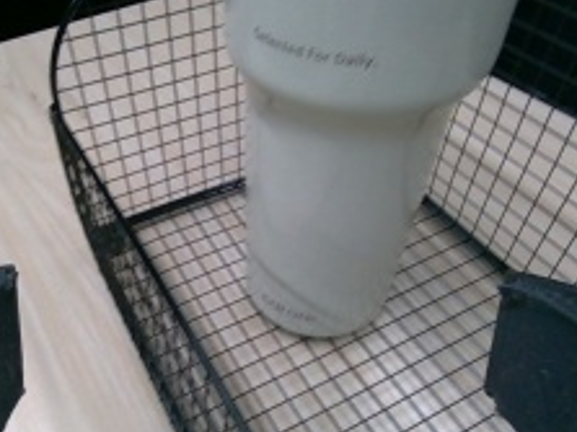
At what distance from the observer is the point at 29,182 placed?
381 mm

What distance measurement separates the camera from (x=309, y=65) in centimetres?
18.2

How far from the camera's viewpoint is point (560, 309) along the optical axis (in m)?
0.08

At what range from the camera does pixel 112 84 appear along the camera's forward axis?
1.580 ft

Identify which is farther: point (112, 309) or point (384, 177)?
point (112, 309)

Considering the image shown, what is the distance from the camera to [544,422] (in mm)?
87

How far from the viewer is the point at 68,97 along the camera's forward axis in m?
0.46

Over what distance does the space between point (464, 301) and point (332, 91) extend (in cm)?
18.8

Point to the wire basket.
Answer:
[97, 208]

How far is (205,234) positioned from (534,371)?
0.28 meters

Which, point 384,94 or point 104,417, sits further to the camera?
point 104,417

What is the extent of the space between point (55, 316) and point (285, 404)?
13.7cm

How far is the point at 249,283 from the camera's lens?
0.989ft

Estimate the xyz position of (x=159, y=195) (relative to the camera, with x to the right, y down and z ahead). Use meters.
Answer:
(-0.089, -0.014, 0.379)

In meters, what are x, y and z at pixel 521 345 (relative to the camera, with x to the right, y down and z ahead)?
(0.035, 0.020, 0.092)

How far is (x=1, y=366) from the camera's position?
7.9 cm

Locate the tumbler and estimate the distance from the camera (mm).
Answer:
(355, 135), 203 mm

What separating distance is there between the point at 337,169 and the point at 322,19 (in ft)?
0.20

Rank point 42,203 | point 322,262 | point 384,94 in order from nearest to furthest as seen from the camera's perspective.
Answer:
point 384,94
point 322,262
point 42,203
